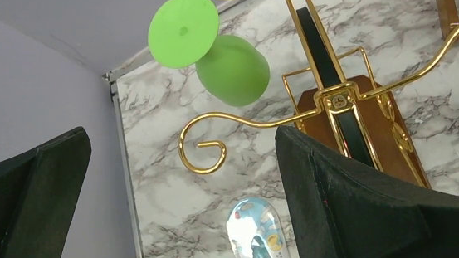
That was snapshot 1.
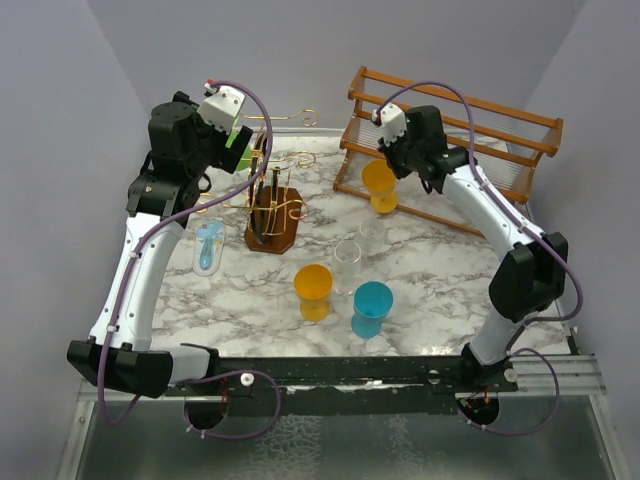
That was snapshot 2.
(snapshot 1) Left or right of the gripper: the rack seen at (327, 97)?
right

